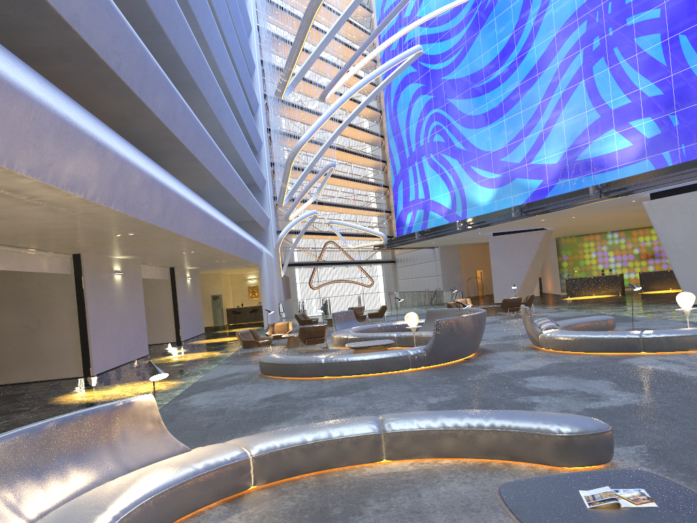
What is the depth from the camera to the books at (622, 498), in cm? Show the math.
Edge pixels: (581, 497), (650, 496)
Actual size across the view: about 42.0 cm
Size in pixels = sqrt((650 - 581)^2 + (497 - 496)^2) = 69 px
Focal length: about 600 px
Depth = focal length * actual size / size in pixels = 600 * 42.0 / 69 = 365.2 cm
